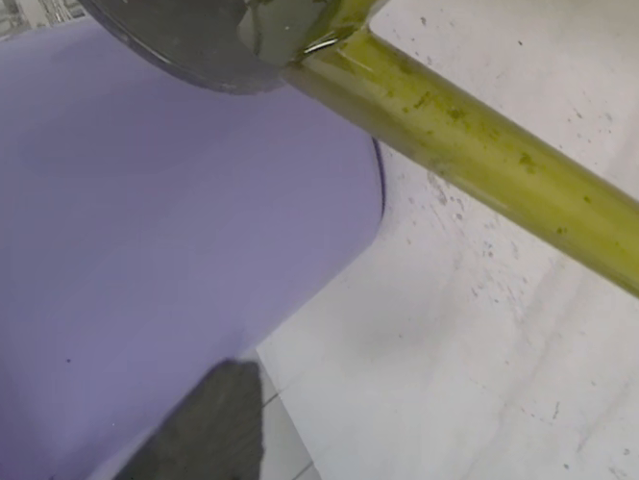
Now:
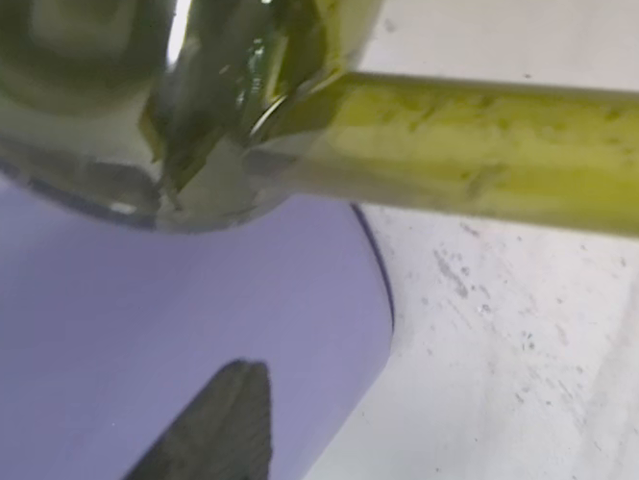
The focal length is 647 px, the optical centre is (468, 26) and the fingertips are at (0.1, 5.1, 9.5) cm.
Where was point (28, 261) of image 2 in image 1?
[106, 104]
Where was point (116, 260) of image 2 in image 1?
[174, 116]
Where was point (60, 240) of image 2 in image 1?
[132, 93]
